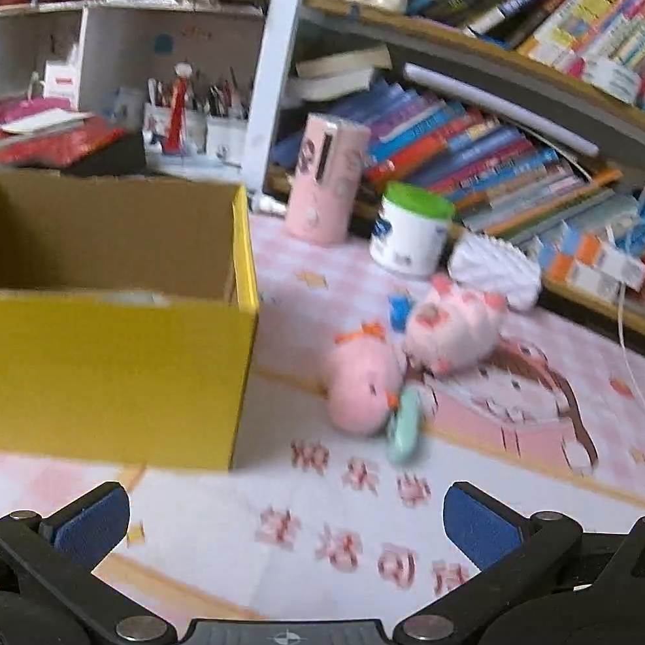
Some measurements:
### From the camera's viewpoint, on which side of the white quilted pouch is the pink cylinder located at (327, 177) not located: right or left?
right

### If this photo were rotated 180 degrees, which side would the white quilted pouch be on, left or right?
left

